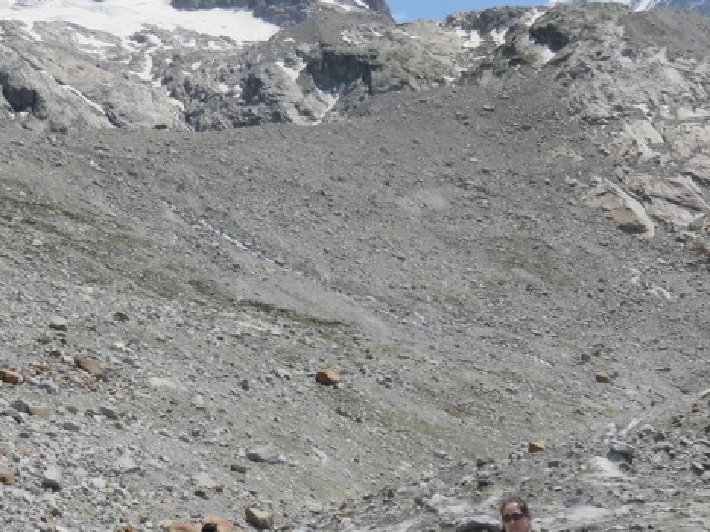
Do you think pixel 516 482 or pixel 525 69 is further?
pixel 525 69

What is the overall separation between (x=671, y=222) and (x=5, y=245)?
33364 mm

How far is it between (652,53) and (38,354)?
5398 cm

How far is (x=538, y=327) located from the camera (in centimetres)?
4471

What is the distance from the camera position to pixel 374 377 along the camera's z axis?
112ft

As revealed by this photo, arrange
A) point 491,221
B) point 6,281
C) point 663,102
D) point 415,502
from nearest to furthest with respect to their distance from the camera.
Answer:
point 415,502
point 6,281
point 491,221
point 663,102

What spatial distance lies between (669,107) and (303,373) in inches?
1608

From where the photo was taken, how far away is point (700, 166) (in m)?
61.5

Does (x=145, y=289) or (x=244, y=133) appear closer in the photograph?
(x=145, y=289)

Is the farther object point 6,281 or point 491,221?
point 491,221

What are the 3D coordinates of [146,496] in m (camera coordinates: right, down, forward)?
(-3.82, 4.23, 21.63)

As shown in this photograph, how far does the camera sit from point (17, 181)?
4201 centimetres

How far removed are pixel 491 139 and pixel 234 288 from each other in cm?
2693

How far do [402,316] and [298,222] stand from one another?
803 centimetres

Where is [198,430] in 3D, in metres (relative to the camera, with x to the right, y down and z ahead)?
(-3.43, 3.62, 25.91)

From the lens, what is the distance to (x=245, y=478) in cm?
2435

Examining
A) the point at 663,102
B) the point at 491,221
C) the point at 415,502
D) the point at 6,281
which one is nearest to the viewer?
the point at 415,502

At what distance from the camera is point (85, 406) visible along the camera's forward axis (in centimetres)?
2495

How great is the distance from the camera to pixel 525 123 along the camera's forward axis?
210ft

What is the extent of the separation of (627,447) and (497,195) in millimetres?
34996

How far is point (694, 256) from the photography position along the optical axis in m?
54.2

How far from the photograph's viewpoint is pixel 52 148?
156 ft

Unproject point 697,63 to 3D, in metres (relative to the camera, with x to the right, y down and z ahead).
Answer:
(20.63, -12.22, 71.87)
